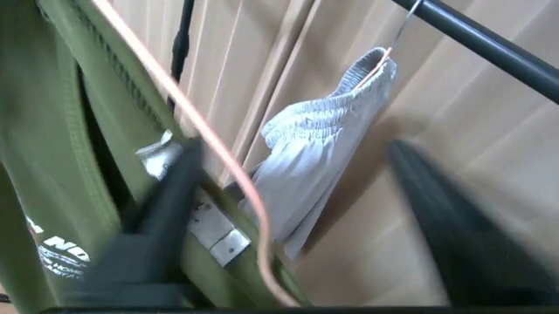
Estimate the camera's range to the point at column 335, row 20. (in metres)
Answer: The camera is 0.580 m from the point at column 335, row 20.
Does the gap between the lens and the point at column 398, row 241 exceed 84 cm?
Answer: no
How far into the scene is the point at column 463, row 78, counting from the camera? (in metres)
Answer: Close to 0.420 m.
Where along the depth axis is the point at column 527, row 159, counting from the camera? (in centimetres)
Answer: I'd estimate 41.7 cm.
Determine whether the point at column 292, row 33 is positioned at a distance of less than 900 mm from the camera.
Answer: yes
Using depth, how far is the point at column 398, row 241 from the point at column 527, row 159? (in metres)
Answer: That's roughly 0.308 m.
